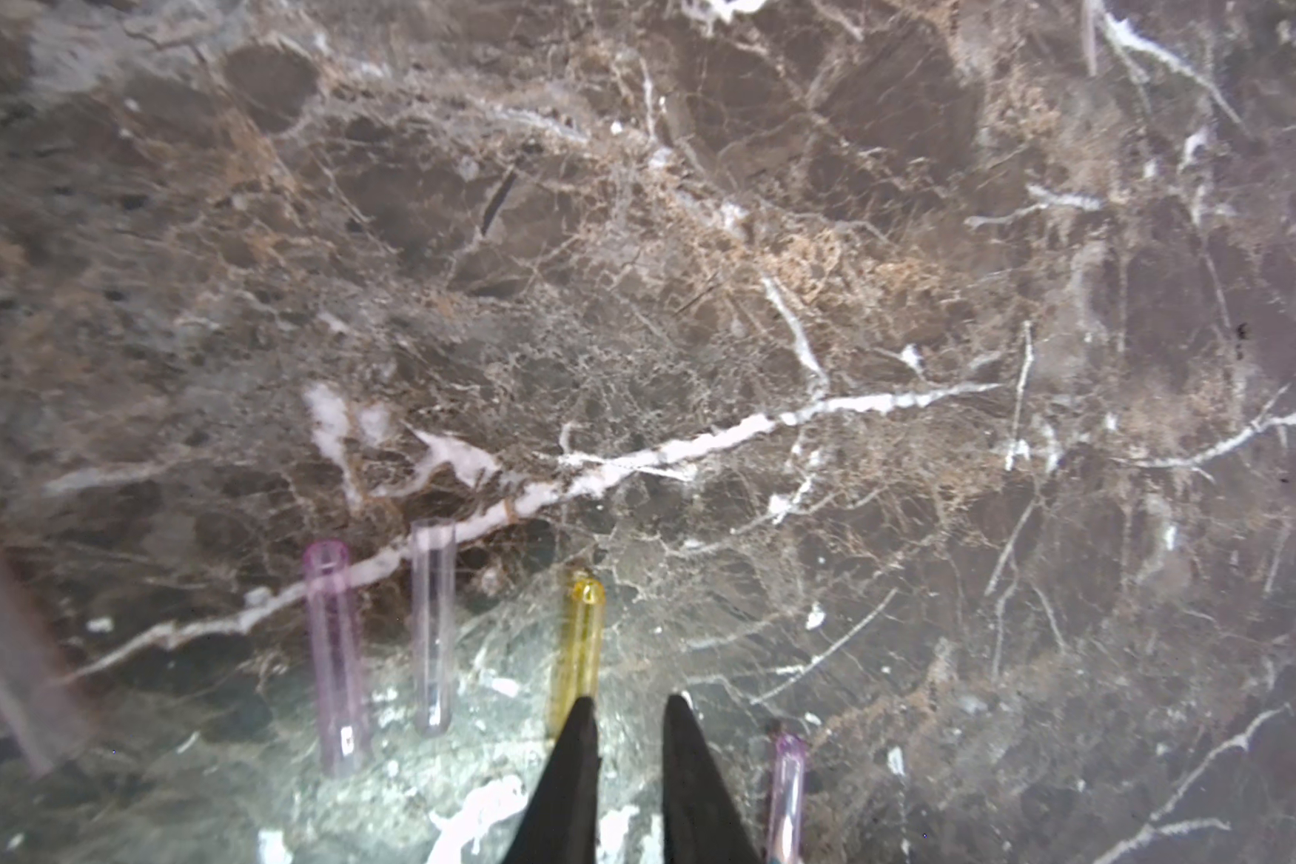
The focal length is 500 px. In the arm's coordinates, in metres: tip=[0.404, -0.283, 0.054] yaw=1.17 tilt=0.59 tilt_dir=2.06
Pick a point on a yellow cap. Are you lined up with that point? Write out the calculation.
Yellow cap: pixel (579, 649)
Spot straight below the gripper: (568, 635)
Error right in the picture ~ 0.003 m
Error up in the picture ~ -0.004 m
Picture right, in the arm's axes = (cos(yaw), sin(yaw)) = (cos(1.17), sin(1.17)) = (0.390, 0.921)
Picture up, in the arm's axes = (-sin(yaw), cos(yaw)) = (-0.921, 0.390)
Move = error right * picture right + error up * picture up = 0.003 * (0.390, 0.921) + (-0.004) * (-0.921, 0.390) = (0.005, 0.001) m
Goal = tip + move = (0.404, -0.283) + (0.005, 0.001) = (0.409, -0.282) m
Length of the move = sqrt(0.005**2 + 0.001**2) = 0.005 m
Lined up (within 0.02 m)? 0.005 < 0.02, so yes
